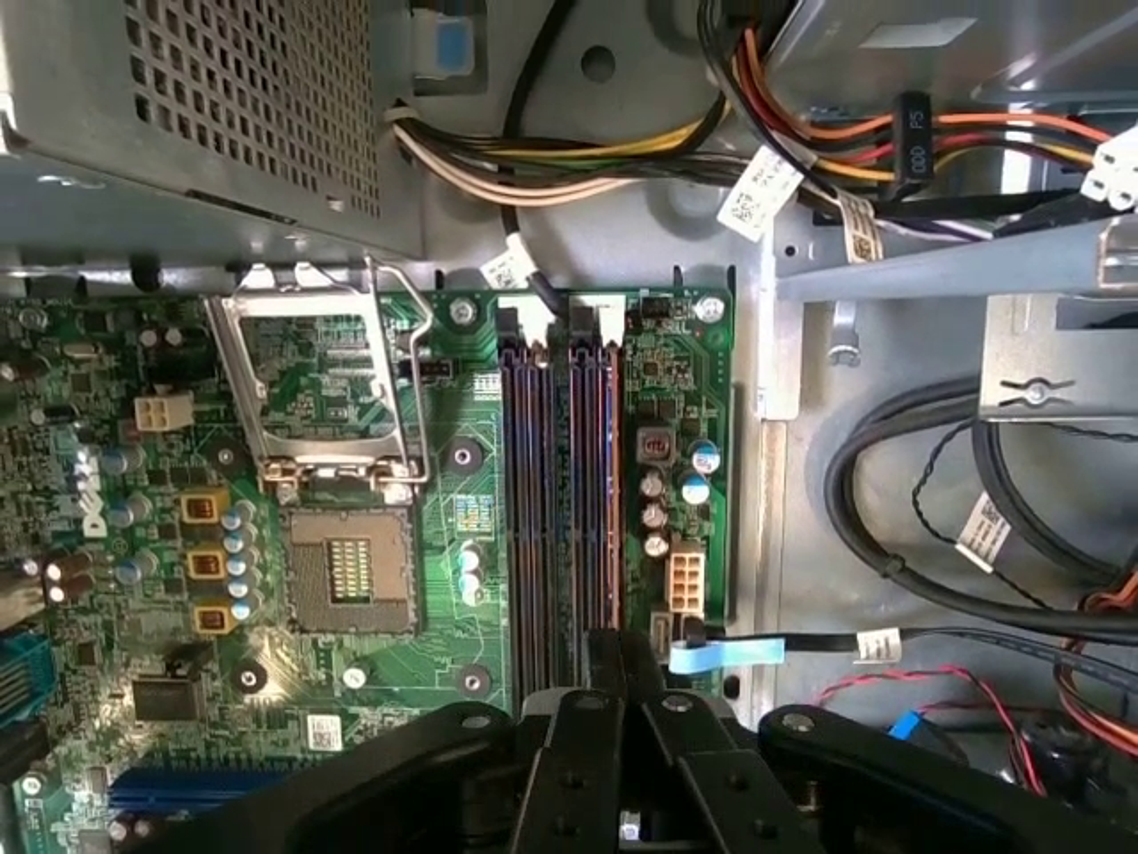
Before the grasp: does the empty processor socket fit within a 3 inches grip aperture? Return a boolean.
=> true
